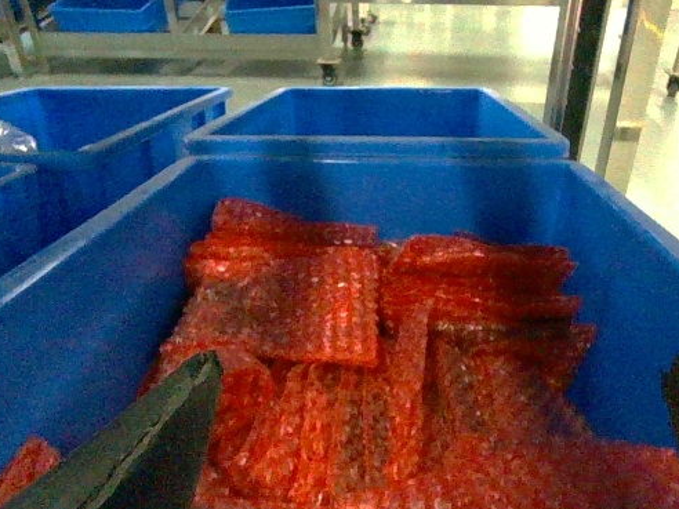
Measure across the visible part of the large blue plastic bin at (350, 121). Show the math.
Physical span ≈ 35.1 cm
Endpoints: (220, 119), (541, 124)
Span in the image = √((541 − 220)² + (124 − 119)²) = 321 px
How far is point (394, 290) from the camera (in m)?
0.408
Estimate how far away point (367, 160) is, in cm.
49.7
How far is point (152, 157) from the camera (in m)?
0.655
